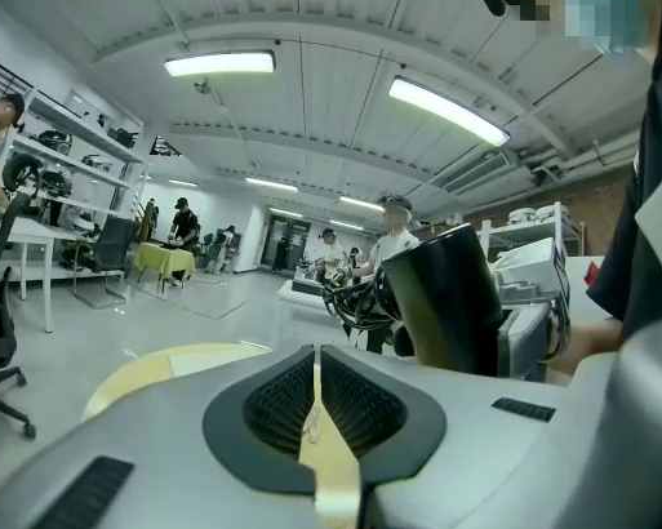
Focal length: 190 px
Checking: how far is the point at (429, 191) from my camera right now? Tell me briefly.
The camera is separated from the point at (429, 191) by 3722 millimetres.
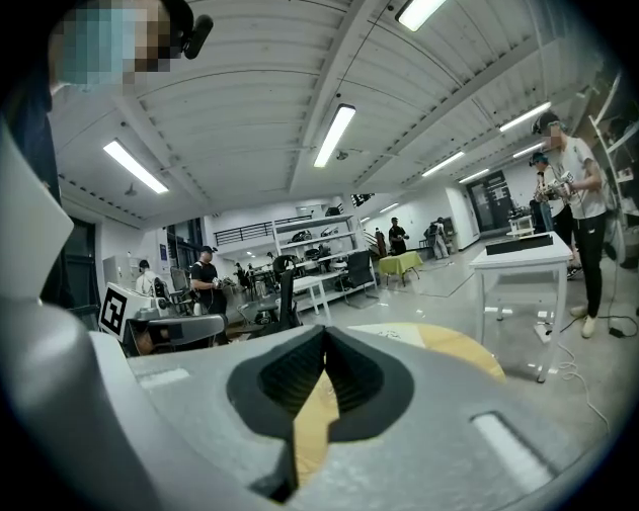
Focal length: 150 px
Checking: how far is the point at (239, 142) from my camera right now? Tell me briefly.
The camera is separated from the point at (239, 142) by 1832 millimetres.
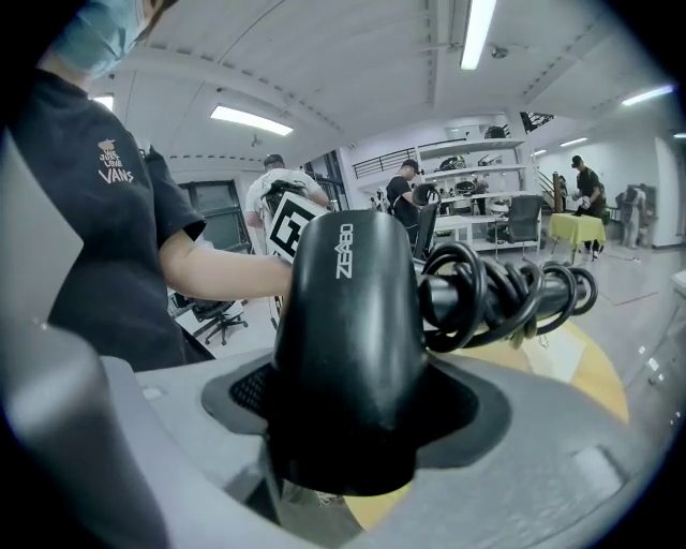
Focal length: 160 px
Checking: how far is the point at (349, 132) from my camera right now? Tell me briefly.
The camera is separated from the point at (349, 132) by 2940 millimetres.
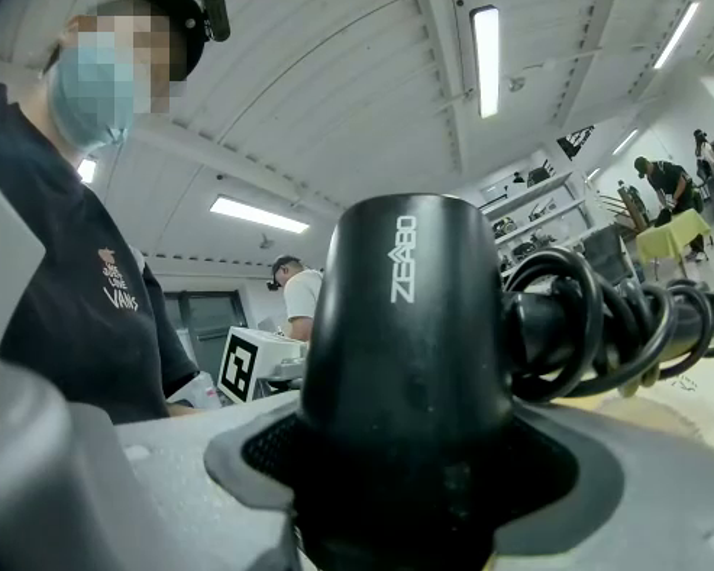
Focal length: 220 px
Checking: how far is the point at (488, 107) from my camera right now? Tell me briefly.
The camera is separated from the point at (488, 107) by 1603 millimetres.
